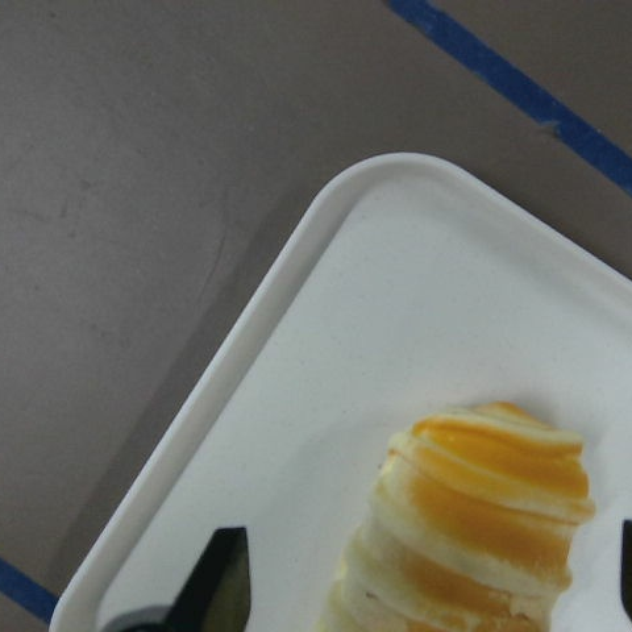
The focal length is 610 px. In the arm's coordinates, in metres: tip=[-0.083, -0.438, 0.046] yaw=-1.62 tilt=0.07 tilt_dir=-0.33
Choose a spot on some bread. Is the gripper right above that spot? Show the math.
Bread: at (460, 545)
Spot straight below the gripper: (429, 527)
Offset right in the image: about 0.008 m
Offset up in the image: about -0.006 m
Image right, in the arm's axes = (cos(yaw), sin(yaw)) = (cos(-1.62), sin(-1.62)) = (-0.049, -0.999)
Image up, in the arm's axes = (-sin(yaw), cos(yaw)) = (0.999, -0.049)
Move = offset right * image right + offset up * image up = 0.008 * (-0.049, -0.999) + (-0.006) * (0.999, -0.049) = (-0.006, -0.008) m
Goal = tip + move = (-0.083, -0.438) + (-0.006, -0.008) = (-0.089, -0.446) m
Length of the move = sqrt((-0.006)^2 + (-0.008)^2) = 0.010 m
Lined up (within 0.02 m)? 0.010 < 0.02, so yes
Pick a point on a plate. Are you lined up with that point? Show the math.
Plate: at (416, 295)
Spot straight below the gripper: (429, 527)
Offset right in the image: about 0.000 m
Offset up in the image: about 0.064 m
Image right, in the arm's axes = (cos(yaw), sin(yaw)) = (cos(-1.62), sin(-1.62)) = (-0.049, -0.999)
Image up, in the arm's axes = (-sin(yaw), cos(yaw)) = (0.999, -0.049)
Move = offset right * image right + offset up * image up = 0.000 * (-0.049, -0.999) + 0.064 * (0.999, -0.049) = (0.064, -0.003) m
Goal = tip + move = (-0.083, -0.438) + (0.064, -0.003) = (-0.019, -0.441) m
Length of the move = sqrt(0.064^2 + (-0.003)^2) = 0.064 m
Lined up (within 0.02 m)? 0.064 >= 0.02, so no
